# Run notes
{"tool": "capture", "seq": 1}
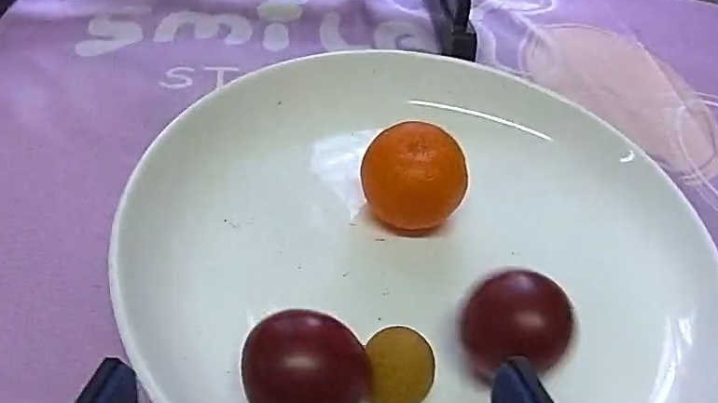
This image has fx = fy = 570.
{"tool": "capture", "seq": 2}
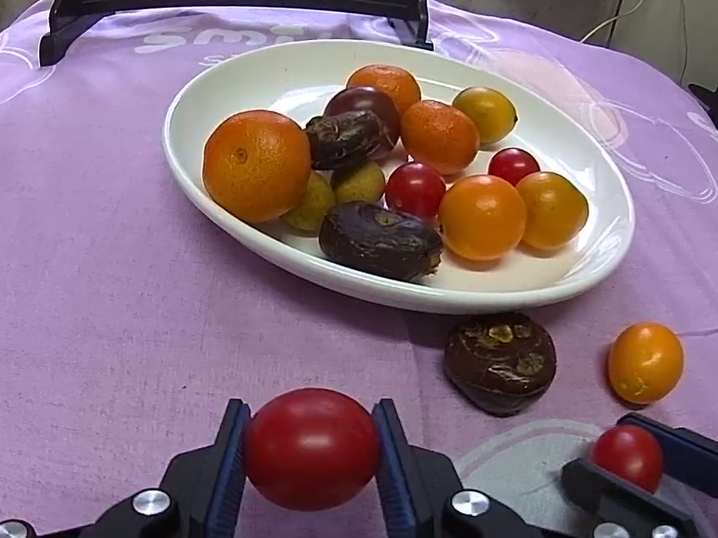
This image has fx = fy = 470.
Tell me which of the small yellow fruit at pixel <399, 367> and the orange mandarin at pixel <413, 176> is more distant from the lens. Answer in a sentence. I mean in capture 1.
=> The farther one is the orange mandarin.
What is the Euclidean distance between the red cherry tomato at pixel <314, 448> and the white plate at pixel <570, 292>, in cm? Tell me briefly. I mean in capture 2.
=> Best guess: 12.0 cm.
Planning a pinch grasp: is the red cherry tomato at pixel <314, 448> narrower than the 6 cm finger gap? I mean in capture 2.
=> Yes
